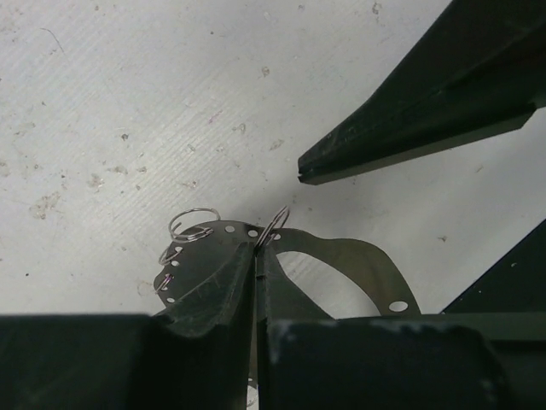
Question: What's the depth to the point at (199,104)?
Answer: That's 22.4 cm.

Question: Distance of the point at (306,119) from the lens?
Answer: Roughly 22.9 cm.

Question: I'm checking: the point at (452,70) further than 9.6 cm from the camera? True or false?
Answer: false

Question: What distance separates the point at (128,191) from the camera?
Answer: 22.6 cm from the camera.

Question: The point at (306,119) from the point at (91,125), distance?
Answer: I get 13.1 cm.

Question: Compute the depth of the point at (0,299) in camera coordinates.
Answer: I'd say 22.8 cm.

